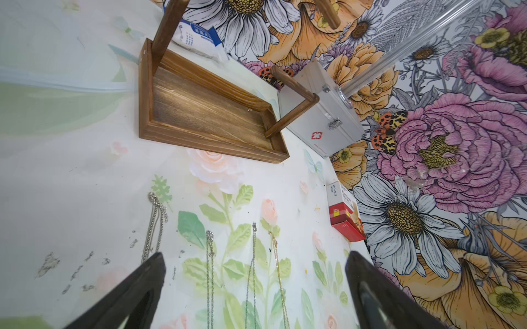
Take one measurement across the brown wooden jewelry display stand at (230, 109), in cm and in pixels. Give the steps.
Physical span ~ 31.8 cm
Endpoints: (140, 53), (284, 143)
Apparent span = sqrt((284 - 140)**2 + (143 - 53)**2) = 170 px
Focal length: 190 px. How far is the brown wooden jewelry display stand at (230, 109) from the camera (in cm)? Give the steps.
Depth = focal length * physical span / apparent span = 190 * 31.8 / 170 = 35.5 cm
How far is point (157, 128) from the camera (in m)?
0.232
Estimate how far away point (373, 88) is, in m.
0.760
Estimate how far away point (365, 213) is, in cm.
71.3
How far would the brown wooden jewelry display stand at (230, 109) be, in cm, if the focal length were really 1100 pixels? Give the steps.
Depth = focal length * physical span / apparent span = 1100 * 31.8 / 170 = 205.8 cm
